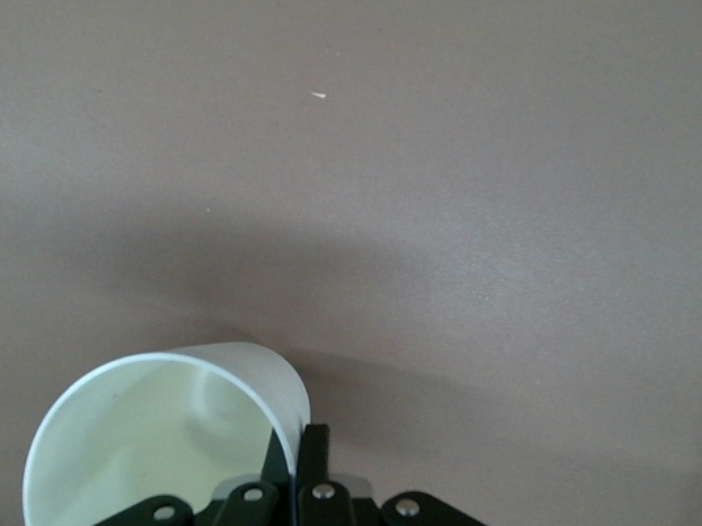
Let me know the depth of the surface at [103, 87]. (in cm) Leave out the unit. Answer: 23.3
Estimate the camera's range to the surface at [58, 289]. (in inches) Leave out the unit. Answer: 9.2
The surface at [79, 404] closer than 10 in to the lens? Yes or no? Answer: yes
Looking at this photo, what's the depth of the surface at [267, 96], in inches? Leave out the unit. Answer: 9.1
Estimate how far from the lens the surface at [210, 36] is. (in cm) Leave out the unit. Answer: 23.1
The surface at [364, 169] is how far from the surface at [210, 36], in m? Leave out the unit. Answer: 0.094
